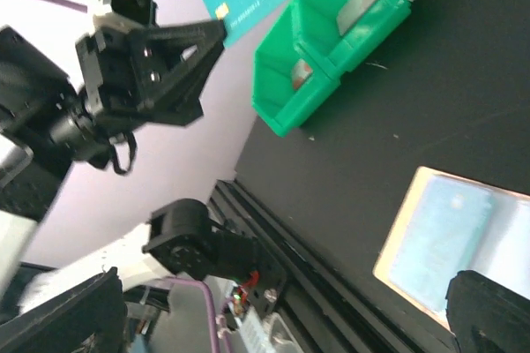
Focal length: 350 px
1. How much further along its pointing direction must the tool tip go to reach the level of the holder located at (474, 248)?
[A] 5 inches [B] 9 inches
A
2. For alignment with the holder located at (474, 248), would you move the gripper left or right?
[A] left [B] right
B
